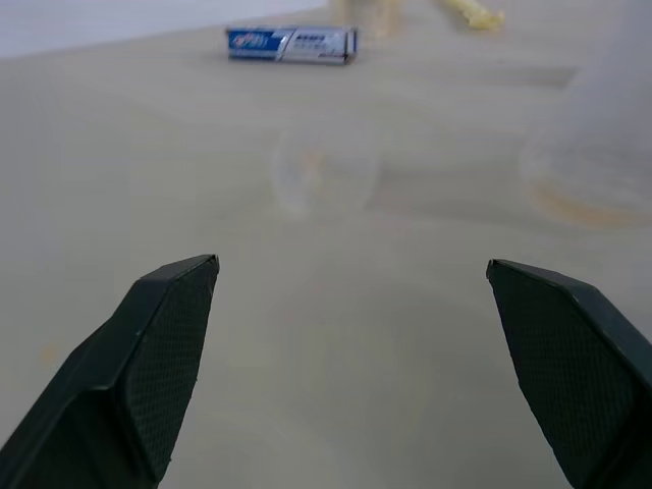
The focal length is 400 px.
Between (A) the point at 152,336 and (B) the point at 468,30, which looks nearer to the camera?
(A) the point at 152,336

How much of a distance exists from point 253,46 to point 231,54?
0.034 m

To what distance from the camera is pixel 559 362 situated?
0.071 m

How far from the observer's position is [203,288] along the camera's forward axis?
0.089 m

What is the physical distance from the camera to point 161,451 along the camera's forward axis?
0.067m

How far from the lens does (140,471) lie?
64 mm

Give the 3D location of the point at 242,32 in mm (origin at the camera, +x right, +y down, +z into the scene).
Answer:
(-97, -251, 464)

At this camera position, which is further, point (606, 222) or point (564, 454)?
point (606, 222)

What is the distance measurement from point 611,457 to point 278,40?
0.480m

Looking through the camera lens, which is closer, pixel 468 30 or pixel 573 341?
pixel 573 341

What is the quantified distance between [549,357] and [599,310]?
13 millimetres

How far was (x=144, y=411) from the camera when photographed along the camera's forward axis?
0.201 feet

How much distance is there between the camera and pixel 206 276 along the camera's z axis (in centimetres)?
9.2

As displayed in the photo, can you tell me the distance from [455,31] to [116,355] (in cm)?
62.3

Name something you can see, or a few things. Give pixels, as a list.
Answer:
- funnel [324,176]

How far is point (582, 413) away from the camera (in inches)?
2.58

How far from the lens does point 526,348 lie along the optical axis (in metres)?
0.083

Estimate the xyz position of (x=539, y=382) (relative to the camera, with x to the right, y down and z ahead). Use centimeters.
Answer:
(4.2, 2.7, 7.8)
